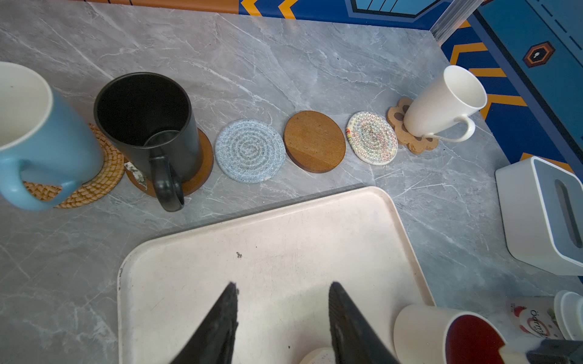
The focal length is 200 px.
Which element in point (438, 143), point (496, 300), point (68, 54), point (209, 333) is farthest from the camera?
point (438, 143)

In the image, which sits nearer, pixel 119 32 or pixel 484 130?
pixel 119 32

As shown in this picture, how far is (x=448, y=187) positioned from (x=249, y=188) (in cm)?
37.7

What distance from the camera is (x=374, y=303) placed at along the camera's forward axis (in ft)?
0.925

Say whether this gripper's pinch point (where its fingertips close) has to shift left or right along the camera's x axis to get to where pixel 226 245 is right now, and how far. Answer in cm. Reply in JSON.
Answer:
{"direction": "left", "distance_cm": 7.4}

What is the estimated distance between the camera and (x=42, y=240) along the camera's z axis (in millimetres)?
226

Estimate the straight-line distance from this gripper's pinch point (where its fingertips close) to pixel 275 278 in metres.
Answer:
0.185

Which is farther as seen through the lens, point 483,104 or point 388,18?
point 388,18

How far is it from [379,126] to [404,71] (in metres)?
0.202

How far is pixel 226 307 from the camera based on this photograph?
0.252 ft

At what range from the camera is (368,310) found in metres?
0.277

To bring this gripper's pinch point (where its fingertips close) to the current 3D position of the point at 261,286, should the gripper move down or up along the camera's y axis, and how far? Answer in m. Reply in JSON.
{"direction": "down", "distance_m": 0.077}

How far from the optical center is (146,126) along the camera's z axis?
10.18 inches

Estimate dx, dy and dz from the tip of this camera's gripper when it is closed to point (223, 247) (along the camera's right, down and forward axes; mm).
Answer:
(-78, 32, 168)

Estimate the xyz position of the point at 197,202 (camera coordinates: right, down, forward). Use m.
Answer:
(-0.118, 0.030, 0.278)

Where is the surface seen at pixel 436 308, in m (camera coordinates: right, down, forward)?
(0.190, 0.152, 0.254)

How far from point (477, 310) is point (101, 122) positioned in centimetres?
53.9

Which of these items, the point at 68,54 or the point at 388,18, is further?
the point at 388,18

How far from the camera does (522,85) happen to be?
0.476 m

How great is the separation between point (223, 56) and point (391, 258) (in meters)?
0.430

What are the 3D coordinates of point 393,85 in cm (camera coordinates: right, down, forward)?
(24.6, -19.7, 46.0)

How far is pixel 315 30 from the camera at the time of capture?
46.4 cm

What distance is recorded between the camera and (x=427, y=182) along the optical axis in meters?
0.383

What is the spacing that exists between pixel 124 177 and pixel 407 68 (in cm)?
61.1

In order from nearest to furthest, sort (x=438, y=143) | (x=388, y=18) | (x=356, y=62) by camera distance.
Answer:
(x=438, y=143) < (x=356, y=62) < (x=388, y=18)

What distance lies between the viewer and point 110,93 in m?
0.194

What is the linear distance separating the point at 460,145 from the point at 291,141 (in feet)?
1.271
